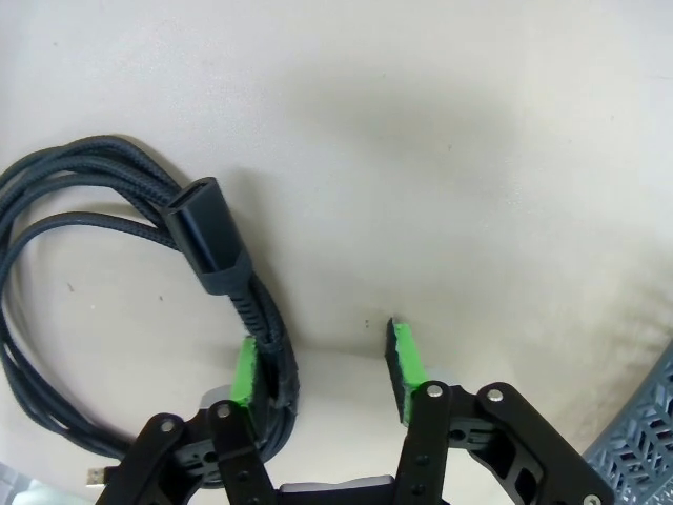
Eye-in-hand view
Next, the distance between the spot at pixel (198, 64) and the chunky plug at (211, 238).
5.8 cm or so.
how far away is the spot at pixel (653, 239) from the spot at pixel (170, 205)
Estimated: 21.9 cm.
Compute the depth of the spot at pixel (495, 207) in camera coordinates.
Roughly 13.7 cm from the viewpoint.
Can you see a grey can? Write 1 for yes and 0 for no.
0
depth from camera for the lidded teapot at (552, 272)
I can't tell, because I don't see any lidded teapot.
